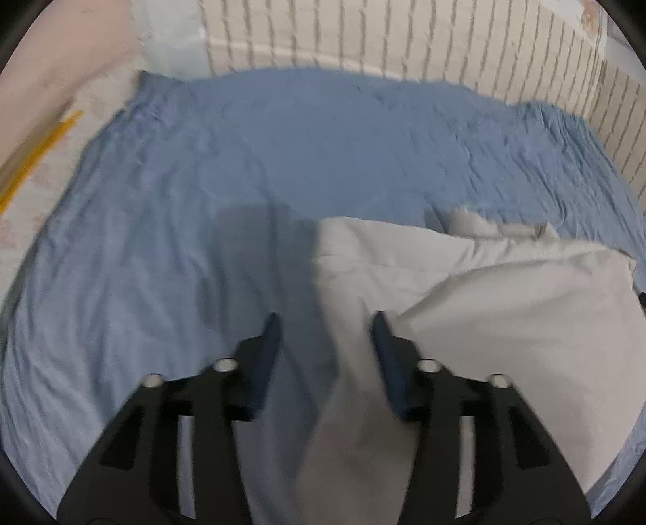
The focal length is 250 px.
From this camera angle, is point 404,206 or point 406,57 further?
point 406,57

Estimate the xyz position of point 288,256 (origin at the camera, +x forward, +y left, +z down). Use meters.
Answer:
(0.299, 0.038, -0.009)

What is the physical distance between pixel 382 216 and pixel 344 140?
0.640ft

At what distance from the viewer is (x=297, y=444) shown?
18.9 centimetres

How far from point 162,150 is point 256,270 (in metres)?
0.39

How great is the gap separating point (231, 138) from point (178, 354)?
0.40 m

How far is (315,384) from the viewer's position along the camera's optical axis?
223 mm

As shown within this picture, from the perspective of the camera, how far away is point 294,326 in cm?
25.4

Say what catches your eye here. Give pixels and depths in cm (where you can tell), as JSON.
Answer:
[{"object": "light grey garment", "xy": [504, 307]}, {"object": "wrinkled blue sheet", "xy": [170, 250], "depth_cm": 29.8}, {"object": "striped cream cover", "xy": [403, 36]}]

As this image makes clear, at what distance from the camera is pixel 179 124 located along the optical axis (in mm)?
489

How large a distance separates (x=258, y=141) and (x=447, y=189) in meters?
0.34

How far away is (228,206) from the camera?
1.118 feet

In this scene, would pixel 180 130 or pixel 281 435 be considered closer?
pixel 281 435

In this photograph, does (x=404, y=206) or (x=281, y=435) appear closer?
(x=281, y=435)

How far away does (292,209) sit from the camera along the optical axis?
33.9 cm

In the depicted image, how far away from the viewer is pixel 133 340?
22.7 centimetres

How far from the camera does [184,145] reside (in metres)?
0.43

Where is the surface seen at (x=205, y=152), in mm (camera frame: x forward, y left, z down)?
(416, 220, -211)
